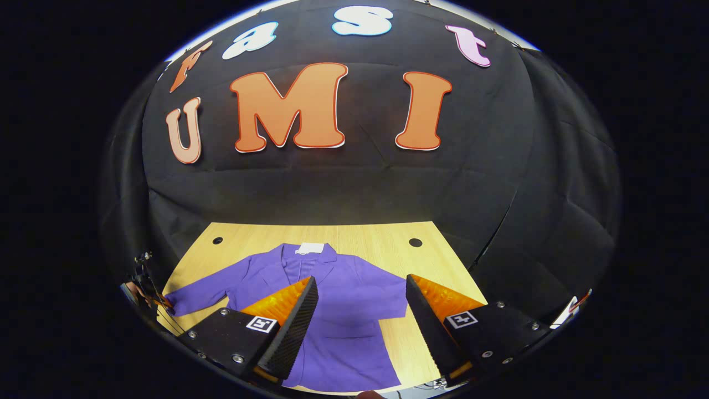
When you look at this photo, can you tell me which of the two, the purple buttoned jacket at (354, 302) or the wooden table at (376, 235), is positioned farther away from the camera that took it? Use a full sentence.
Comparing the purple buttoned jacket at (354, 302) with the wooden table at (376, 235), the object at greater depth is the wooden table.
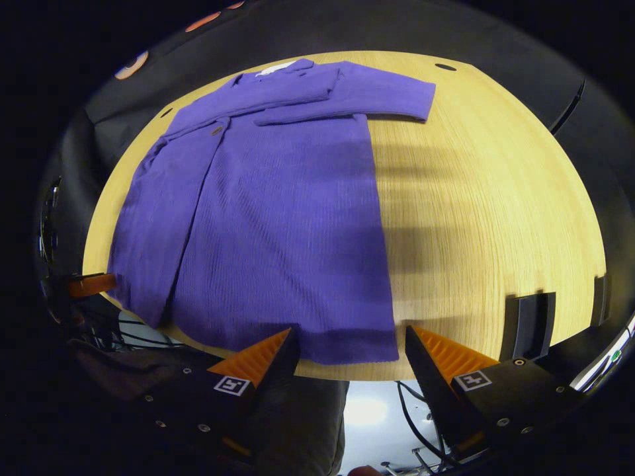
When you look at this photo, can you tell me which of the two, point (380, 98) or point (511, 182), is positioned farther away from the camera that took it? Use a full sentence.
Comparing point (380, 98) with point (511, 182), the object at greater depth is point (380, 98).
